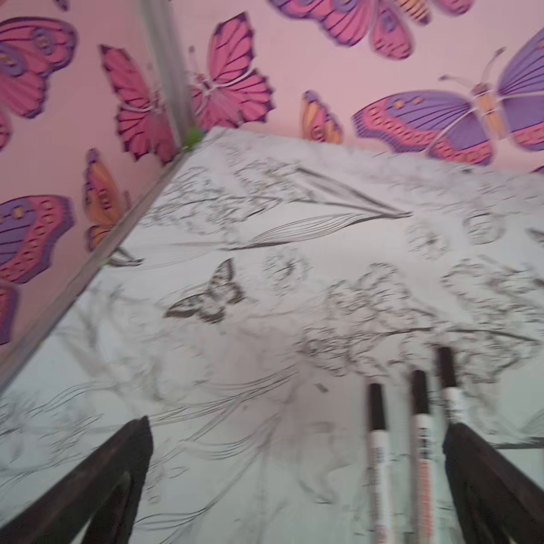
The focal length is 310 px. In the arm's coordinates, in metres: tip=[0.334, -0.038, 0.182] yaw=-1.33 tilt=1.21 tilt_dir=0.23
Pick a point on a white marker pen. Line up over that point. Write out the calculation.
White marker pen: at (381, 456)
Spot straight below the gripper: (286, 513)
Error right in the picture ≈ 0.070 m
Error up in the picture ≈ 0.029 m
Picture right, in the arm's axes = (cos(yaw), sin(yaw)) = (cos(-1.33), sin(-1.33)) = (0.238, -0.971)
Picture up, in the arm's axes = (-sin(yaw), cos(yaw)) = (0.971, 0.238)
Move = error right × picture right + error up × picture up = 0.070 × (0.238, -0.971) + 0.029 × (0.971, 0.238) = (0.045, -0.061) m
Target = tip + move = (0.334, -0.038) + (0.045, -0.061) = (0.379, -0.099) m
Distance to move = √(0.045² + (-0.061)²) = 0.076 m
Lined up already (within 0.02 m)? 0.076 ≥ 0.02, so no
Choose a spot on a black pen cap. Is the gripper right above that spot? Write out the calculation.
Black pen cap: at (420, 382)
Spot straight below the gripper: (286, 513)
Error right in the picture ≈ 0.111 m
Error up in the picture ≈ 0.079 m
Picture right, in the arm's axes = (cos(yaw), sin(yaw)) = (cos(-1.33), sin(-1.33)) = (0.238, -0.971)
Picture up, in the arm's axes = (-sin(yaw), cos(yaw)) = (0.971, 0.238)
Move = error right × picture right + error up × picture up = 0.111 × (0.238, -0.971) + 0.079 × (0.971, 0.238) = (0.103, -0.089) m
Target = tip + move = (0.334, -0.038) + (0.103, -0.089) = (0.437, -0.127) m
Distance to move = √(0.103² + (-0.089)²) = 0.136 m
Lined up (within 0.02 m)? 0.136 ≥ 0.02, so no
